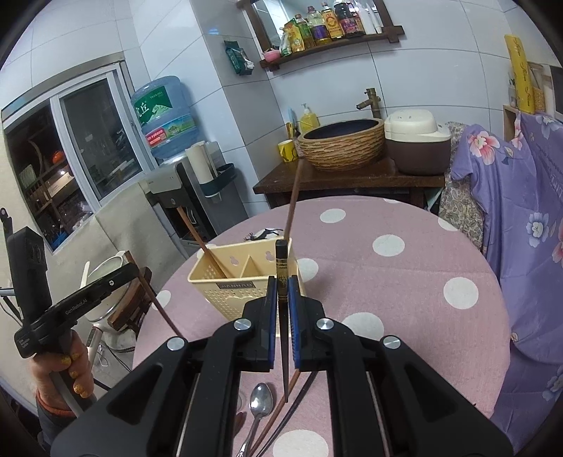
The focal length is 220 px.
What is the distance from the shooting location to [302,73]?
940 millimetres

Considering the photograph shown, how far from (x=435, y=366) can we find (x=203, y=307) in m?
0.451

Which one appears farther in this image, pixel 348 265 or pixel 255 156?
pixel 255 156

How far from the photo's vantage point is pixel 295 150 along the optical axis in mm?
1106

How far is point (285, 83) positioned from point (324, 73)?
0.767ft

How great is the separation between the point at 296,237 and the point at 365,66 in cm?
91.6

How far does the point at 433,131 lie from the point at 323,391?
69.0 centimetres

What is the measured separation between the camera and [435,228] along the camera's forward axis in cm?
39.4

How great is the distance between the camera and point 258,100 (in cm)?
97.2

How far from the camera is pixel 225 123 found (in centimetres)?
88.8

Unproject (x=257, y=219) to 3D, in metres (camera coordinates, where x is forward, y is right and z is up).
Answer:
(0.686, -0.078, 0.025)

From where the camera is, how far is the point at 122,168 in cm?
91.0

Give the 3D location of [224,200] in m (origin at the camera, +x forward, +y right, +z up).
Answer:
(1.042, -0.286, 0.133)

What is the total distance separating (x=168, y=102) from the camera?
0.732 m

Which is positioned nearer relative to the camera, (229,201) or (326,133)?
(326,133)

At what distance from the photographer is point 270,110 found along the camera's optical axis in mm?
1058

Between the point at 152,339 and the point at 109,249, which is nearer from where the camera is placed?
the point at 152,339

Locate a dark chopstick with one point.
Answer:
[281, 277]
